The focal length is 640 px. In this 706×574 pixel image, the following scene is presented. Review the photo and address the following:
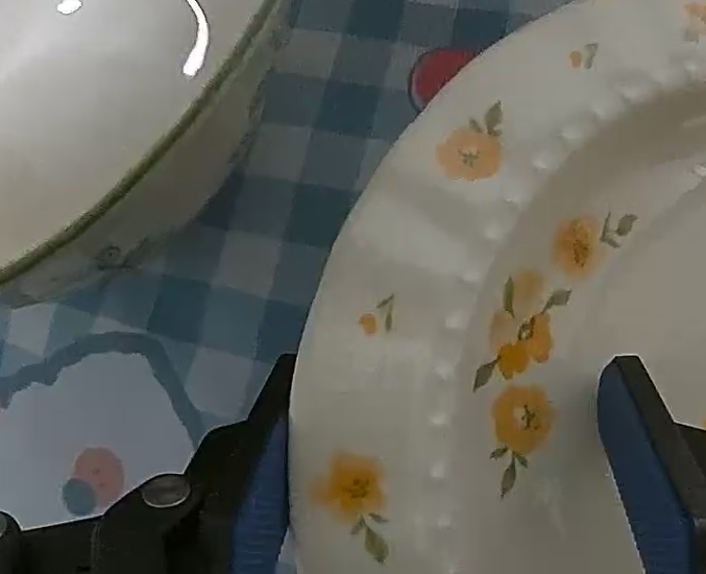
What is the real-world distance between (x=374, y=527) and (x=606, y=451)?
0.044 metres

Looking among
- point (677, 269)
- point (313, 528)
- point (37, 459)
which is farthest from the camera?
point (37, 459)

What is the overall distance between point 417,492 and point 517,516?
0.082ft

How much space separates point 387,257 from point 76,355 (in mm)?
92

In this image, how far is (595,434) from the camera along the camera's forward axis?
11.9 centimetres

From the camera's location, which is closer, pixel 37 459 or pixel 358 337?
pixel 358 337

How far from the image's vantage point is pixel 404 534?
97 mm

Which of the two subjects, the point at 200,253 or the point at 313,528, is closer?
the point at 313,528

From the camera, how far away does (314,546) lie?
0.097 metres

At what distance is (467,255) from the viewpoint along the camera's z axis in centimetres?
10.8

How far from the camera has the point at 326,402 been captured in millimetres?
103

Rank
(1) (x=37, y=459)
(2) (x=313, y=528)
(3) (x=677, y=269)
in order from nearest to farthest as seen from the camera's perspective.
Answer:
(2) (x=313, y=528) → (3) (x=677, y=269) → (1) (x=37, y=459)

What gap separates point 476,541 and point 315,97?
11.2 centimetres

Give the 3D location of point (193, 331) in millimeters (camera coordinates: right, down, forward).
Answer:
(-38, 11, 150)

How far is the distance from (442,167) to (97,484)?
11.2 centimetres

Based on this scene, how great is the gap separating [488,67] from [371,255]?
4.3 centimetres

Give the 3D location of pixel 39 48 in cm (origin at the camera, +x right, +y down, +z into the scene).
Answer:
(-8.2, -5.6, 14.1)

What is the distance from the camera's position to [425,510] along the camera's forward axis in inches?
3.86

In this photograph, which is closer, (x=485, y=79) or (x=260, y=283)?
(x=485, y=79)

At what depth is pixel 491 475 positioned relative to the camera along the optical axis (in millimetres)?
110

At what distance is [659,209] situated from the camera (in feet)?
0.412

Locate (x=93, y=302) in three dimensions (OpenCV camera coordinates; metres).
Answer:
(-0.067, 0.005, 0.155)

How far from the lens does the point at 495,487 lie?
0.110 metres
